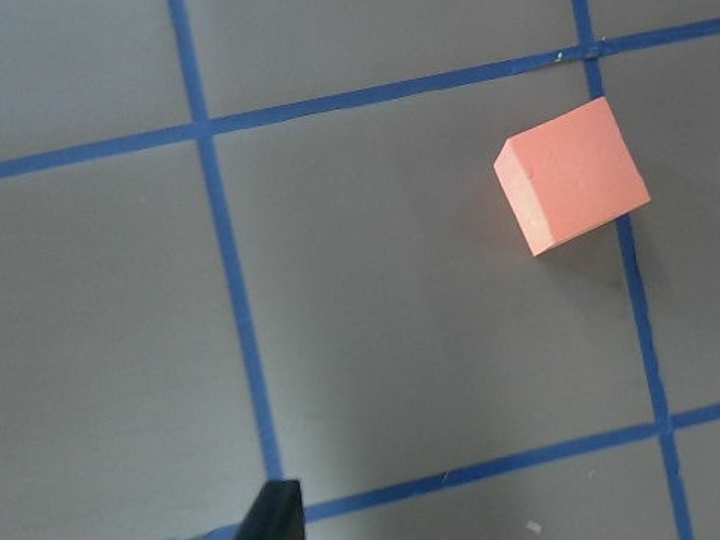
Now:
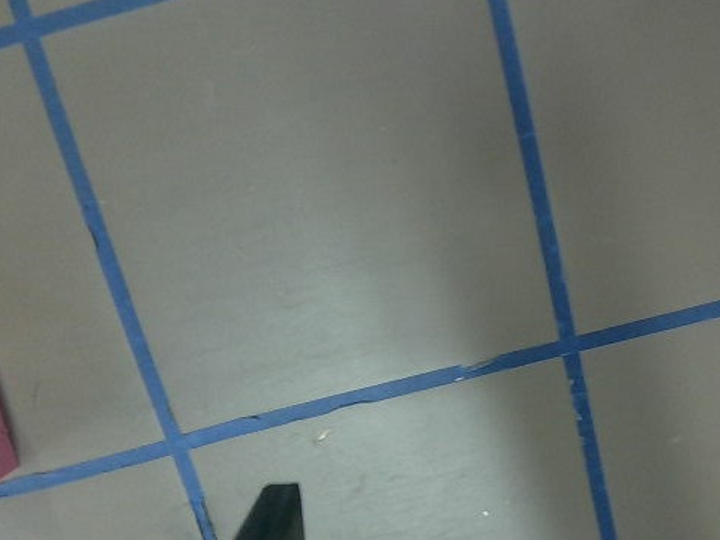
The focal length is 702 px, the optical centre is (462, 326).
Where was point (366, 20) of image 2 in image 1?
[106, 218]
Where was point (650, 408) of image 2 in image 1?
out of view
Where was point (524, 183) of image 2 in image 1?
[245, 362]
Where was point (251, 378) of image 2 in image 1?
out of view
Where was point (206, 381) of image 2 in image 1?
out of view
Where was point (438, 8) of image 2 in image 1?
[171, 211]
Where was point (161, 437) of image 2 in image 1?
out of view
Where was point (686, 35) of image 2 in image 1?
[388, 240]
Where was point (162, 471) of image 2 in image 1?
out of view
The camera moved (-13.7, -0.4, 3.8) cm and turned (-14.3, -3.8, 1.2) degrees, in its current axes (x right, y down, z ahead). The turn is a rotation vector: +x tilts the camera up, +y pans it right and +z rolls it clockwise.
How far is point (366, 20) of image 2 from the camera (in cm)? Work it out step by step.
Match in image 1: (106, 218)
Lens distortion: small
Corrected for the turn = (106, 218) rotated by (14.3, 3.8, -1.2) degrees = (136, 42)
Parallax in x = 136 - 366 = -230 px
Pixels from centre = 136 - 462 = -326 px
Depth = (focal length * move right - pixels from centre * move ahead) / parallax = (702 * (-13.7) - (-326) * 3.8) / (-230) = (-9617.4 - (-1238.8)) / (-230) = -8378.6 / (-230) = 36.4 cm
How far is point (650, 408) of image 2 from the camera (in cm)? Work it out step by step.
Match in image 1: out of view, so can't triangulate
Depth: about 41.7 cm
